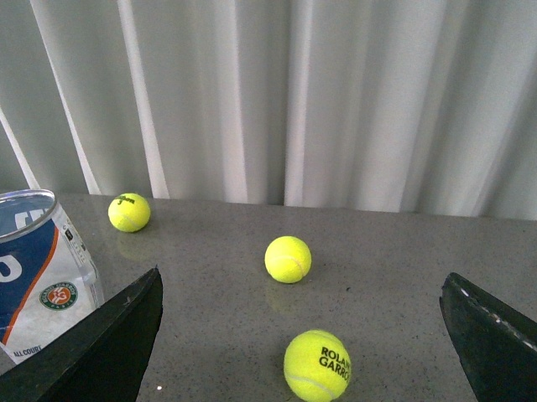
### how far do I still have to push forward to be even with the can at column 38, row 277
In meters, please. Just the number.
0.106

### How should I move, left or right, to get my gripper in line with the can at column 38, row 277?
left

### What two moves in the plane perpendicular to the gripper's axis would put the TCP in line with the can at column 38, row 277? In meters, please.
left 0.177, then down 0.097

